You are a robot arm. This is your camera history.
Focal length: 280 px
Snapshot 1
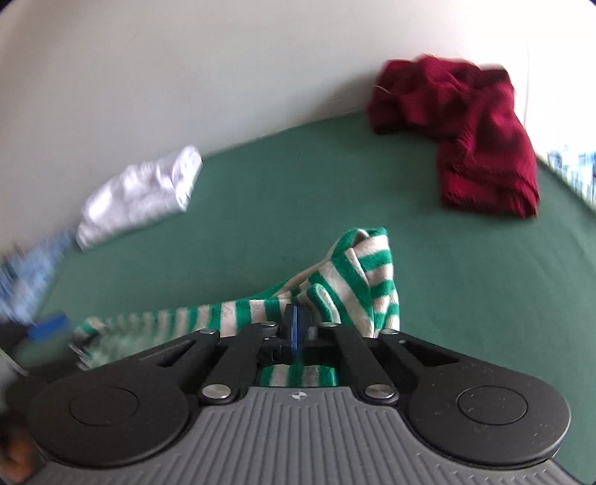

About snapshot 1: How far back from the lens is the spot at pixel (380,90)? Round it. 39 centimetres
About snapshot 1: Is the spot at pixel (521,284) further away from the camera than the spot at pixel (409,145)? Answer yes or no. no
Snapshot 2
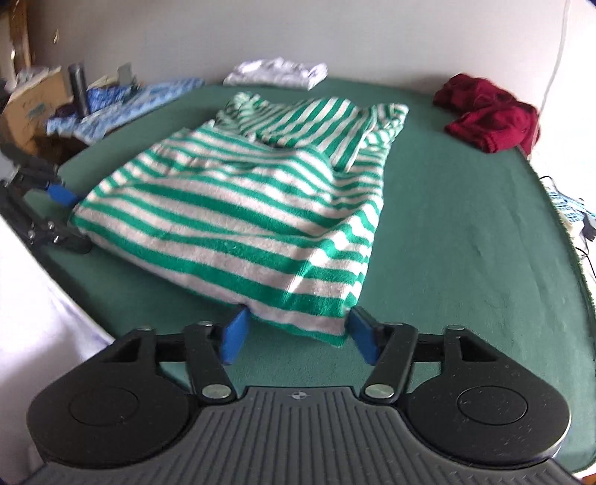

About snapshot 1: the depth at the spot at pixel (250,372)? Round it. 7 centimetres
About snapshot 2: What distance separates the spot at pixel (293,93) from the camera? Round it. 56 centimetres
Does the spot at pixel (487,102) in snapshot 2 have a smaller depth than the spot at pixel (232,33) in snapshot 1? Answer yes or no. no
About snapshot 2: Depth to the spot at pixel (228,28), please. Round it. 69 centimetres
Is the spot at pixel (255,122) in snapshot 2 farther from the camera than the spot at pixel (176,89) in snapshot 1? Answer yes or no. no
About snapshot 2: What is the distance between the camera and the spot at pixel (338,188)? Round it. 24 centimetres
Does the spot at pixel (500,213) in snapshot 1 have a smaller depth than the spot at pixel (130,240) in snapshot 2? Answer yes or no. no
